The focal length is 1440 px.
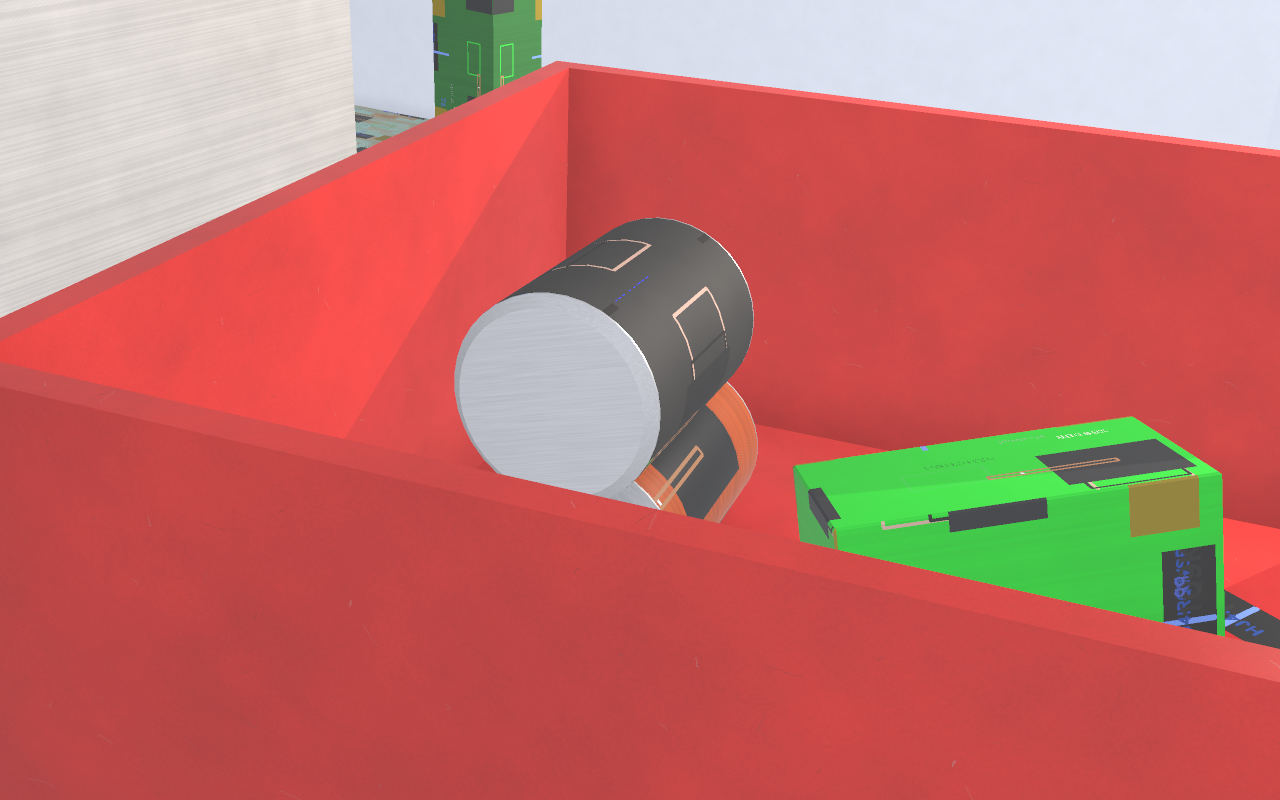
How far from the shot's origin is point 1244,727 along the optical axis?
0.27 m

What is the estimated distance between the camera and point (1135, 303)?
0.63 meters

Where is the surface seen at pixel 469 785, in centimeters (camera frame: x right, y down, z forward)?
(-4.1, 9.3, 34.6)

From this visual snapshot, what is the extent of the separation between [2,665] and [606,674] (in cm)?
18.4

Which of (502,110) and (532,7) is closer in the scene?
(502,110)

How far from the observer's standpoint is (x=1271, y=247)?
60.3cm

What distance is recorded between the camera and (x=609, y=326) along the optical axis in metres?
0.46

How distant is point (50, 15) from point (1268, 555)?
28.30 inches

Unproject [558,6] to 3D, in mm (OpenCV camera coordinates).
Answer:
(-253, -1220, 4472)

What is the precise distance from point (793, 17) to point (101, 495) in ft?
13.01

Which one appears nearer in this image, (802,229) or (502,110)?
(502,110)

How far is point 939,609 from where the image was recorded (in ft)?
0.92

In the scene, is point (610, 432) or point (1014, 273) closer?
point (610, 432)

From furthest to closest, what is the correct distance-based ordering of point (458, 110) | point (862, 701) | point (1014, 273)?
1. point (1014, 273)
2. point (458, 110)
3. point (862, 701)

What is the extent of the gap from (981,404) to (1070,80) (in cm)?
338.8

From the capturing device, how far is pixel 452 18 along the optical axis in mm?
775

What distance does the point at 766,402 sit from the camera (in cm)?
71.9

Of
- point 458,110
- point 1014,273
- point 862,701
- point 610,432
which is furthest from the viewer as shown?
point 1014,273

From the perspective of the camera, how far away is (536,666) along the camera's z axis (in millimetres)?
324

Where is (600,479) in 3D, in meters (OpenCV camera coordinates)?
(-0.013, 0.026, 0.473)

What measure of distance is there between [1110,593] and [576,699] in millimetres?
241

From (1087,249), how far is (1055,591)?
0.660ft

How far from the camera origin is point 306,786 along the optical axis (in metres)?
0.37
